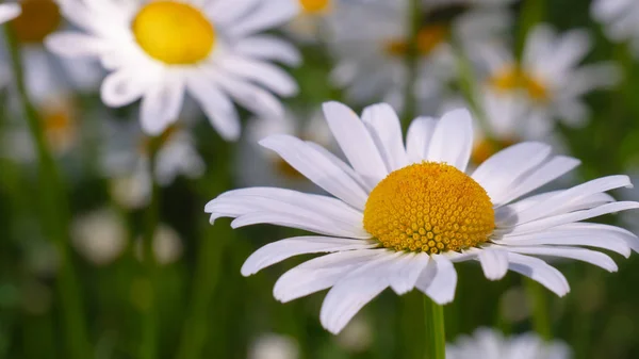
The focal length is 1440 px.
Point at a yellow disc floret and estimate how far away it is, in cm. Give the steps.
Position in the image: (429, 210)
Edge pixels: (364, 209), (493, 212)
Size in the image = sqrt((493 - 364)^2 + (212 - 209)^2) = 129 px
Actual size ≈ 1.7 cm
Depth = focal length * actual size / size in the image = 1440 * 1.7 / 129 = 19.0 cm
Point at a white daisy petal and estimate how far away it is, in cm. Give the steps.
Position in the image: (298, 249)
Edge pixels: (244, 262), (376, 244)
Size in the image = sqrt((376 - 244)^2 + (262 - 244)^2) = 133 px
Actual size ≈ 1.7 cm
Depth = focal length * actual size / size in the image = 1440 * 1.7 / 133 = 18.4 cm
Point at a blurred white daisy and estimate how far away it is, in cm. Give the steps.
Position in the image: (549, 76)
Edge pixels: (475, 51), (616, 83)
Size in the image = sqrt((616 - 475)^2 + (83 - 51)^2) = 145 px
Actual size ≈ 4.1 cm
Depth = focal length * actual size / size in the image = 1440 * 4.1 / 145 = 40.7 cm
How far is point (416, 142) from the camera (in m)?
0.220
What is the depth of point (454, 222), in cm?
19.1
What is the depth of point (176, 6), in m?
0.279
